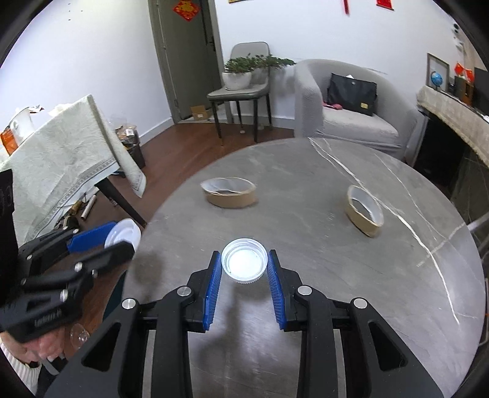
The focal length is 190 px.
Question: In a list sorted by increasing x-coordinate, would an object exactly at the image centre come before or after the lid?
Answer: after

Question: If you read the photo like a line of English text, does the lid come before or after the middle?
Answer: before

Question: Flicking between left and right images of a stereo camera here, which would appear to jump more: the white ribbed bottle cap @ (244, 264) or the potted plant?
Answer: the white ribbed bottle cap

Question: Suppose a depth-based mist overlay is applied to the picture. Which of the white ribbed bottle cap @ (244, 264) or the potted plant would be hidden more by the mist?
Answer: the potted plant

